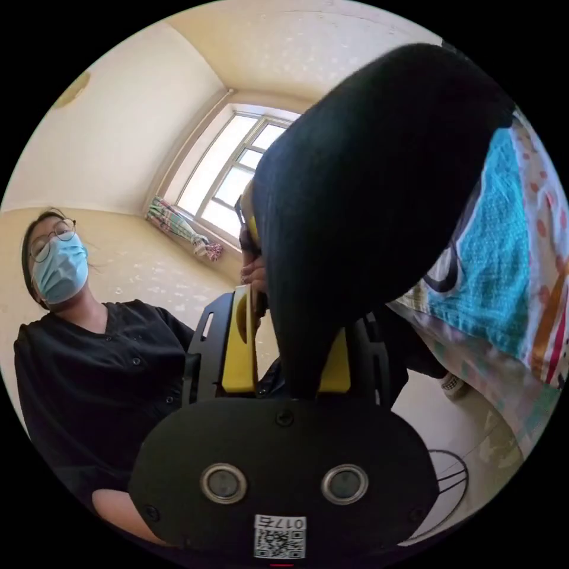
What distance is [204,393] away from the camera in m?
0.05

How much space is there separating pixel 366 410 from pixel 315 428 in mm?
19

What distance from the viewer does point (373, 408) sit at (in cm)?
4.4

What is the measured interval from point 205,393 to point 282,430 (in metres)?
0.03

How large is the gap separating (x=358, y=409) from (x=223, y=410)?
4.6 centimetres

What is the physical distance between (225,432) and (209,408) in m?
0.01

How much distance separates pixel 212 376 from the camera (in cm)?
6.1

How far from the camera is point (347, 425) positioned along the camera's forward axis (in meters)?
0.04

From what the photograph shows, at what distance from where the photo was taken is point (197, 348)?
0.235 ft

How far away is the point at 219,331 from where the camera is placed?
0.08 metres

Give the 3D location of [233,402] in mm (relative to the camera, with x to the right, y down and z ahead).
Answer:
(-17, 39, 47)

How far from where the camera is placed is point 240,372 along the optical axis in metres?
0.06

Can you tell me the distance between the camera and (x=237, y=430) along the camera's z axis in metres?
0.04

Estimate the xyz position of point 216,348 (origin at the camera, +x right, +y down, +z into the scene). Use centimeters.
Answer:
(-3.2, 2.8, 7.2)

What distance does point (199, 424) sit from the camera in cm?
4.0

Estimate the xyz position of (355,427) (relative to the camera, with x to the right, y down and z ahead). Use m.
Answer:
(0.023, 0.045, 0.040)
